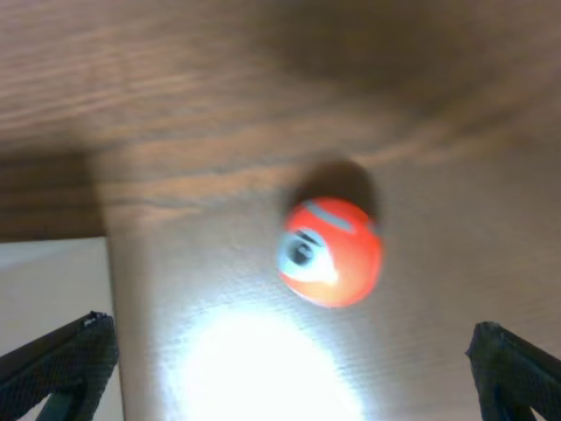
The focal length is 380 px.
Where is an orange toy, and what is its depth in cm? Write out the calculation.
Position in the image: (331, 247)
Edges: (317, 303), (345, 201)
Span in the image = √((345 − 317)² + (303 − 201)²) = 106 px
Actual span ≈ 5.6 cm
Depth = focal length × actual span ÷ span in the image = 380 × 5.6 ÷ 106 = 20.1 cm
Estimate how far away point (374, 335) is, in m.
0.25
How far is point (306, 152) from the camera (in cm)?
24.2
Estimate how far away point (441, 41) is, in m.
0.23
